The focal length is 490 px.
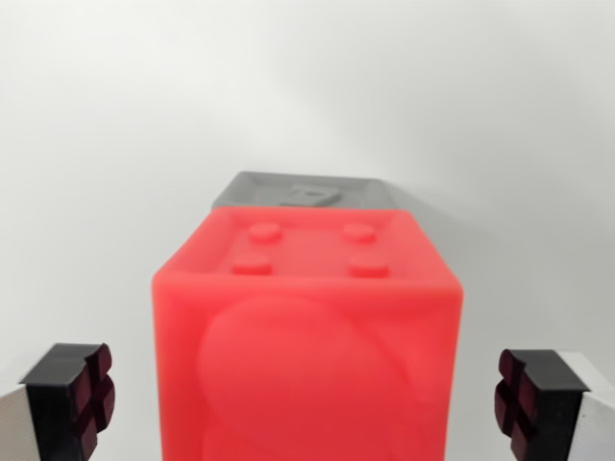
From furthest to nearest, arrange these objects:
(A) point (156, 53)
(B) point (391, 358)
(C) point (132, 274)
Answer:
(C) point (132, 274) → (A) point (156, 53) → (B) point (391, 358)

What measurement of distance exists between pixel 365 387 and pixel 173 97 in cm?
13.1

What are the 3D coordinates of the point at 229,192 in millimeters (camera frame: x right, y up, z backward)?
(-27, 12, -154)

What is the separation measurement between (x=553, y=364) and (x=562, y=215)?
106 mm

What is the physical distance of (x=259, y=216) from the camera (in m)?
0.125

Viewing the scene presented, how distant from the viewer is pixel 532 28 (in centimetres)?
17.0

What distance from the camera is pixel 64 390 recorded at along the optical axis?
0.286ft

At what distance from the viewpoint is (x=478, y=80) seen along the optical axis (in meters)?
0.174

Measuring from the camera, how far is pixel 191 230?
0.191 metres

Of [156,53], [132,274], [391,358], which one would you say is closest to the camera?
[391,358]

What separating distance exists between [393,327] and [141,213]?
0.435 feet

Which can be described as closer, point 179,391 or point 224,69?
point 179,391

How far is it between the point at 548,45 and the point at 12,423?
0.187 meters

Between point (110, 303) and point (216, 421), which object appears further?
point (110, 303)

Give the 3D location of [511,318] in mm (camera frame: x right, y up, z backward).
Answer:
(80, -35, -199)

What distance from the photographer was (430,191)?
0.608 ft

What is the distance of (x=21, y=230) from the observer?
0.191 metres

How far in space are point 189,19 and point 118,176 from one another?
6.3 cm

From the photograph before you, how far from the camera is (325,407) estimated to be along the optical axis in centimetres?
9.1

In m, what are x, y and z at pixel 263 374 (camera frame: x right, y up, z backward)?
(-0.009, -0.026, -0.089)

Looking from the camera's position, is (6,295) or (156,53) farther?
(6,295)

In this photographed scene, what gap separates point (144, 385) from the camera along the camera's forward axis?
0.687 ft

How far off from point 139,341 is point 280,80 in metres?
0.120
